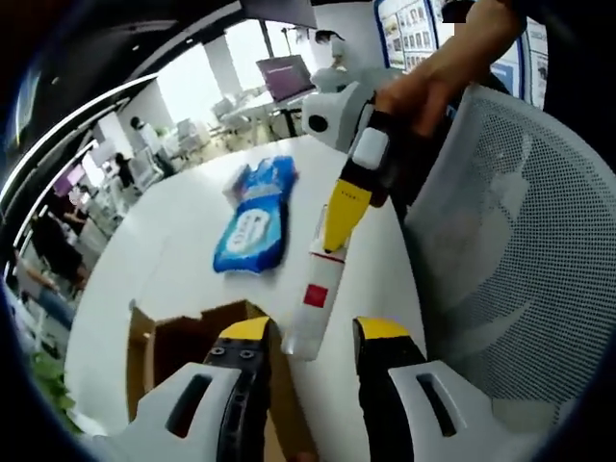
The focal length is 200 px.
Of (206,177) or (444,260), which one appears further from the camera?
(206,177)

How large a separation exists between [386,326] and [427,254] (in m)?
0.225

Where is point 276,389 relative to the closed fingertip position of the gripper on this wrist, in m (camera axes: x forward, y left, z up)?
(0.020, 0.033, -0.098)

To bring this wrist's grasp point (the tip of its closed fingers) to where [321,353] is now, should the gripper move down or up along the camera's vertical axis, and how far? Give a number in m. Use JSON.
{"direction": "down", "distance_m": 0.103}

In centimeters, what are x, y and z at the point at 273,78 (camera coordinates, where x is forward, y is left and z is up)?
(66.7, 17.3, 63.0)

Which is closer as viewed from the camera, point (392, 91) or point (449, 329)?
point (392, 91)

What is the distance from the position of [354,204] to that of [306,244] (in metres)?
0.218

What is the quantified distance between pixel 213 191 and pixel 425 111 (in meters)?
0.598

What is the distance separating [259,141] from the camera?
2798 millimetres

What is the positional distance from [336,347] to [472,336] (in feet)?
0.549

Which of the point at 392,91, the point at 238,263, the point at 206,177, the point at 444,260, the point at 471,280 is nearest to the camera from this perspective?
the point at 392,91

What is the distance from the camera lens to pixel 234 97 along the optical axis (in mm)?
3474

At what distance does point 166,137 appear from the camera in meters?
3.088

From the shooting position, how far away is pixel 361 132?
155 mm

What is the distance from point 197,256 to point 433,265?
44.5 centimetres

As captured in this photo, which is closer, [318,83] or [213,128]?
[318,83]

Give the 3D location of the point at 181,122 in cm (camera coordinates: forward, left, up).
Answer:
(314.2, 279.0, 223.0)

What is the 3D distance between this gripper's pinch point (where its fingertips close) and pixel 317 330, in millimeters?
23

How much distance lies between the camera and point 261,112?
204.8 centimetres

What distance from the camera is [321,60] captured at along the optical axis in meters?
3.008

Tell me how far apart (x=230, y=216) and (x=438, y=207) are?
0.430m

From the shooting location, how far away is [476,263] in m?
0.174

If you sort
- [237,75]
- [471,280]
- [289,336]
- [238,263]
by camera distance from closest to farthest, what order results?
[289,336], [471,280], [238,263], [237,75]

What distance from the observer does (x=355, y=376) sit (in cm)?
19.0

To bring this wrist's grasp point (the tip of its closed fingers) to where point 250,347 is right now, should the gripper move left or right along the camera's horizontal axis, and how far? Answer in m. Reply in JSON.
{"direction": "left", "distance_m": 0.025}

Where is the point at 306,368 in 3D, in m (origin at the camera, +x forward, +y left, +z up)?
(0.208, 0.011, -0.170)

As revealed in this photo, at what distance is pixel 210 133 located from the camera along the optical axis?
3.741m
